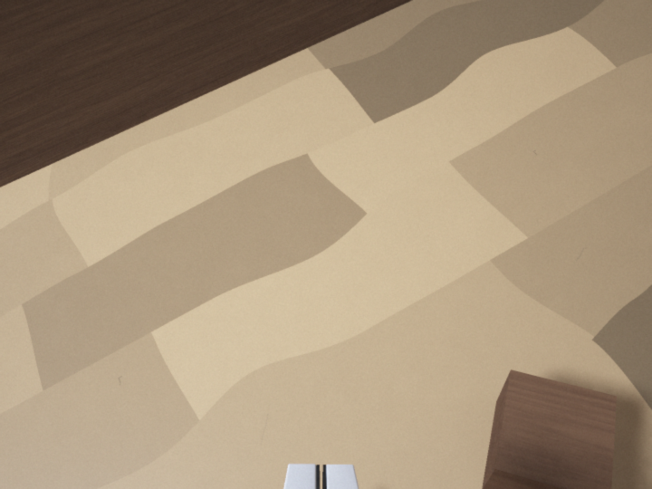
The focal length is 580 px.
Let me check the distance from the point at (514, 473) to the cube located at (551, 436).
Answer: 0.019m.
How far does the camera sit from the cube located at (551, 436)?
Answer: 0.209m.
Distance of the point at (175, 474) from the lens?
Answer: 0.253m.
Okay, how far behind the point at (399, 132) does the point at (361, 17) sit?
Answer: 1.072m.
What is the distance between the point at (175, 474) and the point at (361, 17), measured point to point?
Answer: 1.354m.
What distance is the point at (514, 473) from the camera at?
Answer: 0.204m.
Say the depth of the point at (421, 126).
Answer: 0.353m.
